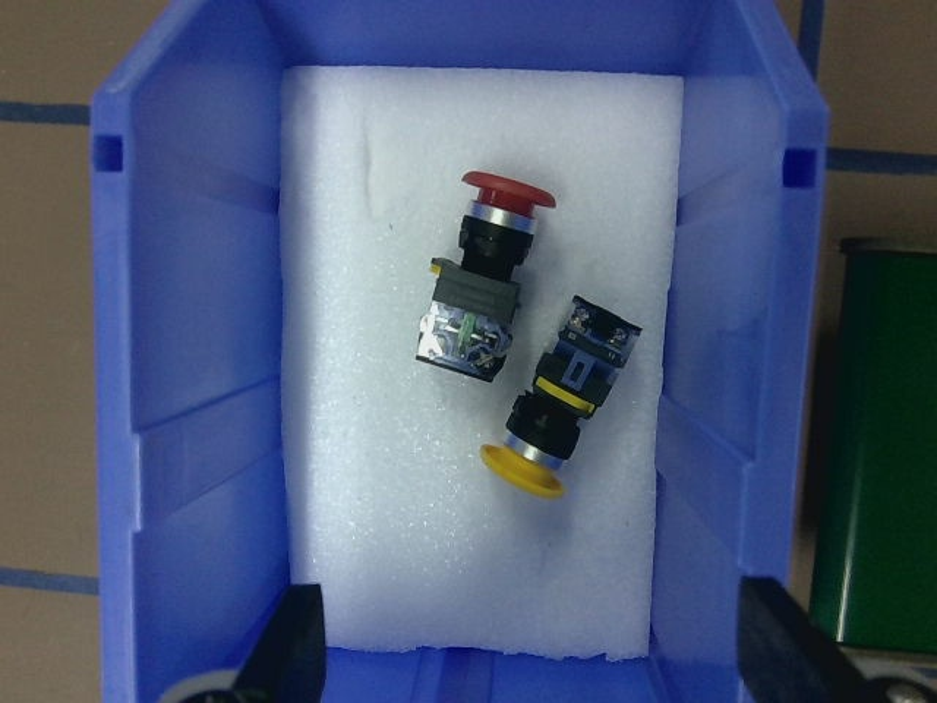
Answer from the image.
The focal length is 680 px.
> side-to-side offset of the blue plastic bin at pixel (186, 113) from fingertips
left by 4.2 inches
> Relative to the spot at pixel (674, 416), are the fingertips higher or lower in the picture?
lower
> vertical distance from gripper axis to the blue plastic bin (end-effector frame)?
up by 5.1 inches
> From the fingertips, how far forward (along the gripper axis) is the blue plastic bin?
3.0 inches
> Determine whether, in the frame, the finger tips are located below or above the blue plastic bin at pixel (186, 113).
below
